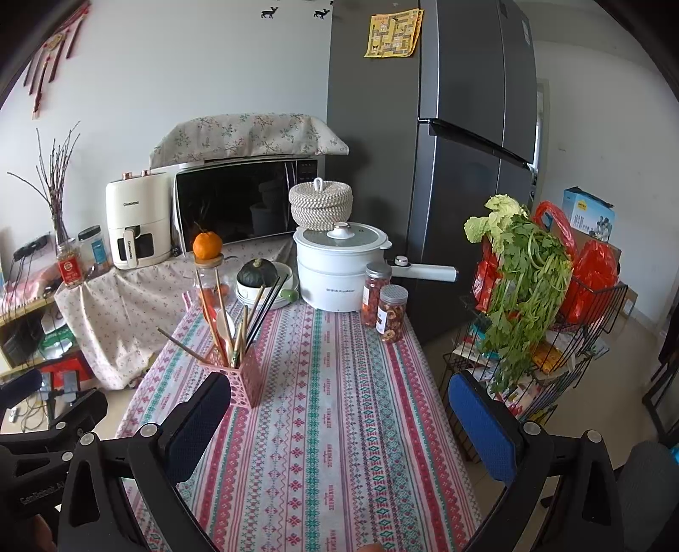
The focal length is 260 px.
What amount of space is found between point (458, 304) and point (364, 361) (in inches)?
25.85

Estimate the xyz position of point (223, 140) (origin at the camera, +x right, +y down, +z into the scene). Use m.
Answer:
(-0.318, -0.427, 0.559)

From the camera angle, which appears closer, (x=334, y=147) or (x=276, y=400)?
(x=276, y=400)

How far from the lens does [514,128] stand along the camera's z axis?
712 millimetres

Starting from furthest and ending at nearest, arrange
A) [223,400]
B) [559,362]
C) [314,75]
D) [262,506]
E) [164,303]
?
[314,75] > [164,303] > [559,362] > [262,506] > [223,400]

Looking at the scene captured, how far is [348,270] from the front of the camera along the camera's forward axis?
22.80 inches

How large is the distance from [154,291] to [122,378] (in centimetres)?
32.9

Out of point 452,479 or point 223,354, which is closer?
point 452,479

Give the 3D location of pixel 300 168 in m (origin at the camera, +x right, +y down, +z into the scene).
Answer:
(-0.127, -0.404, 0.734)

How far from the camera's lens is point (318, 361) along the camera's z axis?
0.517 meters

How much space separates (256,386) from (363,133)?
85.4cm

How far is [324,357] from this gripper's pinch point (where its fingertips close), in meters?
0.408

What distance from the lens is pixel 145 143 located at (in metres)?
0.648

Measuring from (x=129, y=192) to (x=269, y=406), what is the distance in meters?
0.709

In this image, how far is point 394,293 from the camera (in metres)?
0.526

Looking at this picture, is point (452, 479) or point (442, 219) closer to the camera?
point (452, 479)

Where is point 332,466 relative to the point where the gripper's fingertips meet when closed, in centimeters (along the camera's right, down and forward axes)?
(-1.3, 20.5, 19.3)

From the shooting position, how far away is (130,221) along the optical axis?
563 mm

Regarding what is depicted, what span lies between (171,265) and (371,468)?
2.546 ft

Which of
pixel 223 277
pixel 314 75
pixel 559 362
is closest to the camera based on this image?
pixel 559 362

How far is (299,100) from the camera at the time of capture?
86.4cm

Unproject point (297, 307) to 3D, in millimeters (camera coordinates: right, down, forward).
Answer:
(-114, 23, 672)

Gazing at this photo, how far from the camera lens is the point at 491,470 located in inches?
2.53

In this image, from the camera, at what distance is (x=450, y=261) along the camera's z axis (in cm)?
83.0

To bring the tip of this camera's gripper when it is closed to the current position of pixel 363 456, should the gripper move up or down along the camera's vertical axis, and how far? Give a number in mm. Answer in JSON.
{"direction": "down", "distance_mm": 198}

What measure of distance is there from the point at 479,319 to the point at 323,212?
1.441 ft

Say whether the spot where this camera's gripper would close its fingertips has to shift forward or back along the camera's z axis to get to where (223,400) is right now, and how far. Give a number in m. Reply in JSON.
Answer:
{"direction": "back", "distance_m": 0.030}
